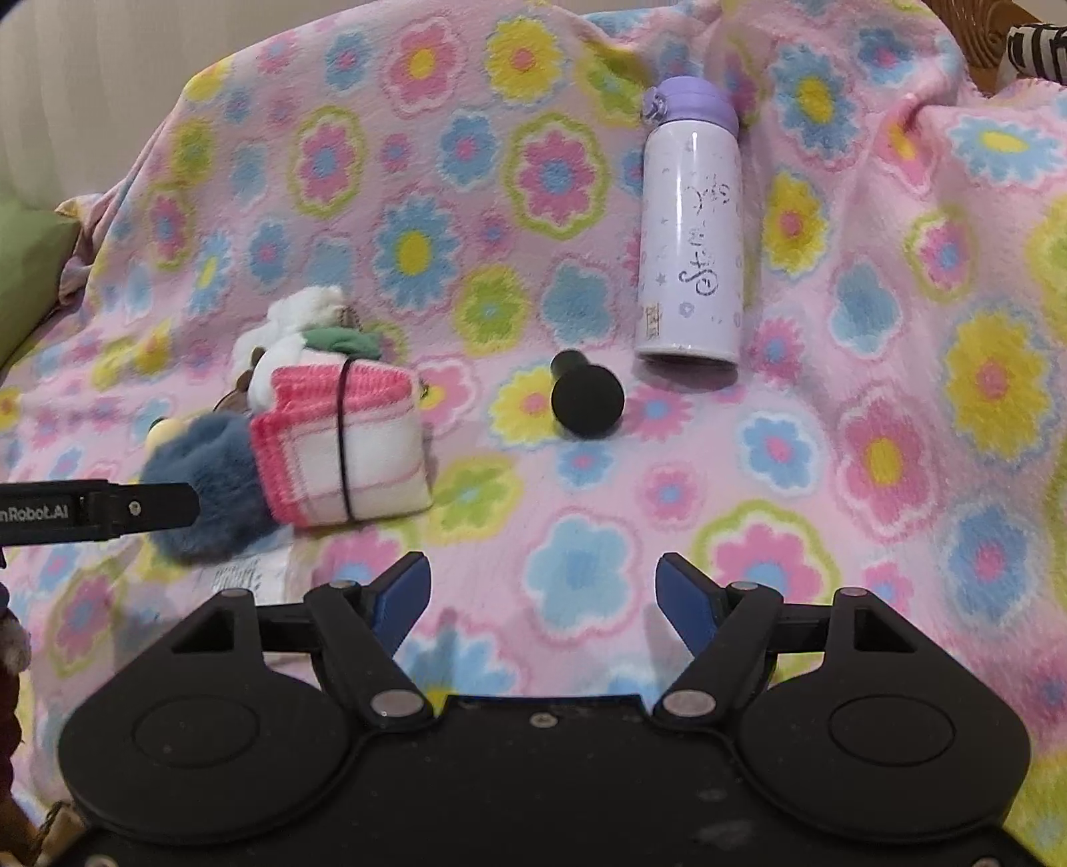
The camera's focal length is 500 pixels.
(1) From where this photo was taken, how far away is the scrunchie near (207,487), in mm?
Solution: 199 mm.
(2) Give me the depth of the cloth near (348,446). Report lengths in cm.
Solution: 21 cm.
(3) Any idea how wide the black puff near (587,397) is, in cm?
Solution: 4 cm.
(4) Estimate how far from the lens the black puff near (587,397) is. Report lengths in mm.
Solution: 254 mm.
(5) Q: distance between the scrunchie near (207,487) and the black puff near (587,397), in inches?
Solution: 8 in.
